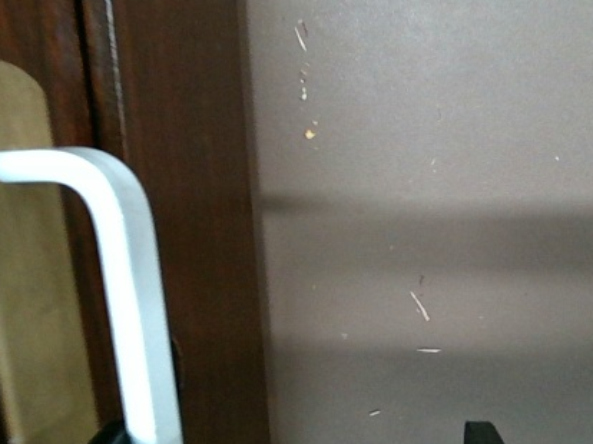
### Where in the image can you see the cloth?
Not in view

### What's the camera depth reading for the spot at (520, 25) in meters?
0.235m

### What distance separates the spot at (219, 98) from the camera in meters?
0.239m

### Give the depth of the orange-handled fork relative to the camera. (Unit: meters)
Not in the image

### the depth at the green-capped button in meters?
No green-capped button visible

